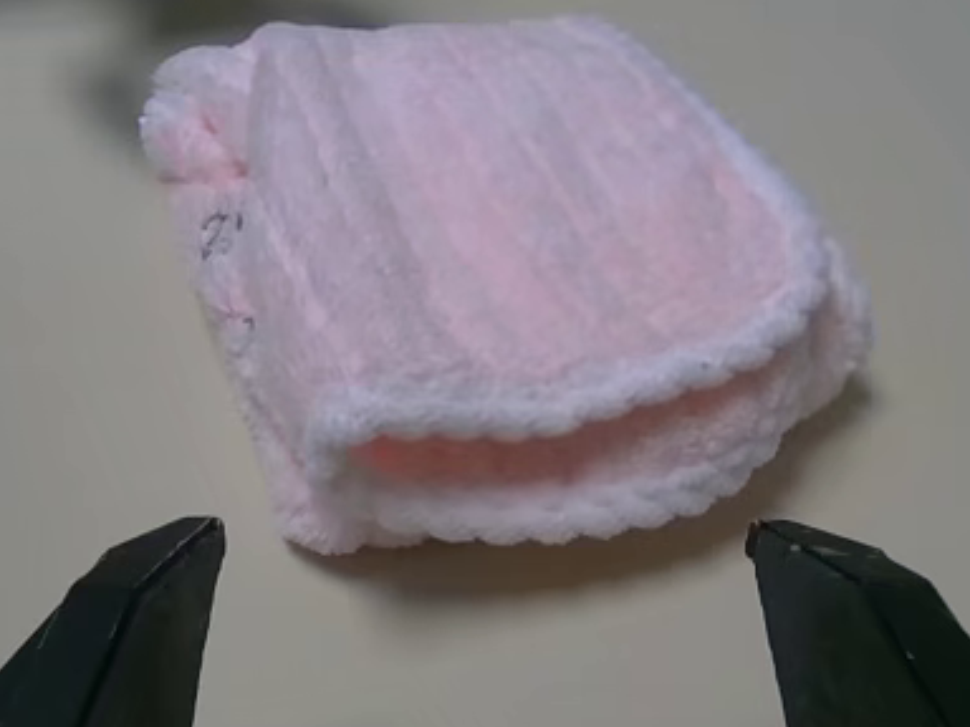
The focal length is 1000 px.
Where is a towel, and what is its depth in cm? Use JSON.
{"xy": [519, 301], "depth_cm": 19.5}
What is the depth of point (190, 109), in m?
0.253
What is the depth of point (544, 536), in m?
0.186
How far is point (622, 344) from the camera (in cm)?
19.0
